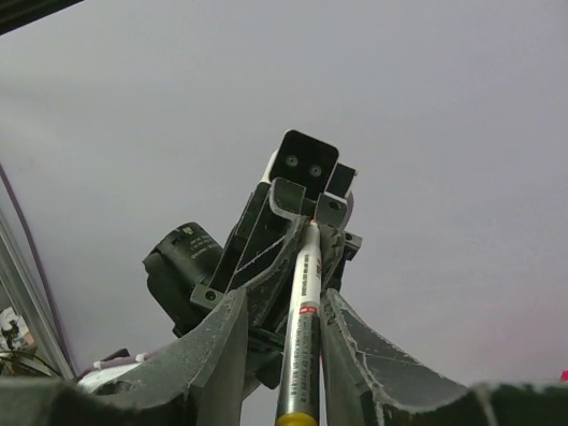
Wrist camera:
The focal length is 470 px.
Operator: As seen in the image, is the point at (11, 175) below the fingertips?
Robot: No.
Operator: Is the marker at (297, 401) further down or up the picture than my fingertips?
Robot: In the picture, the marker at (297, 401) appears further down.
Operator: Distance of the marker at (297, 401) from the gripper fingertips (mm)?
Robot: The marker at (297, 401) sits 47 millimetres from the gripper's fingertips.
